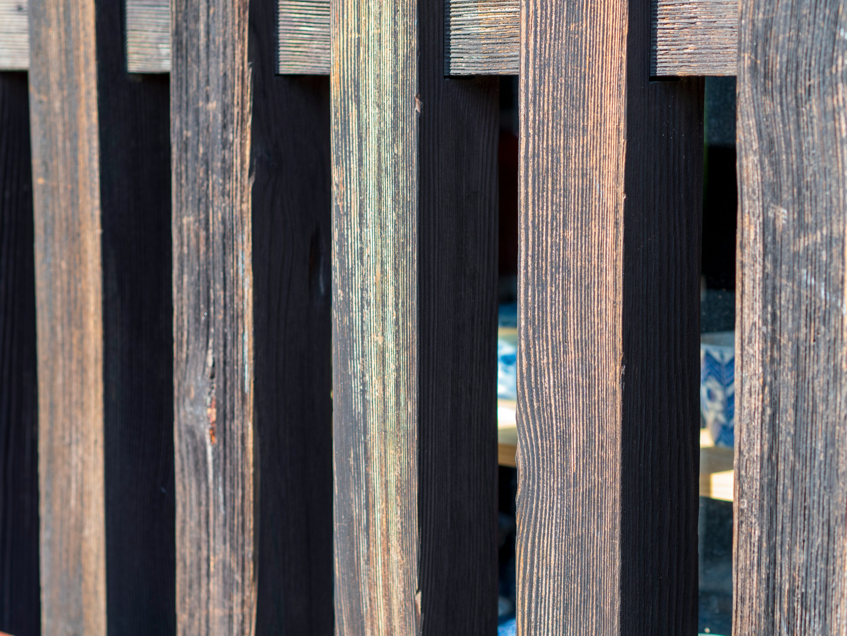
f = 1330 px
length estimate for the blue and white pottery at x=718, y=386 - 3.3 in
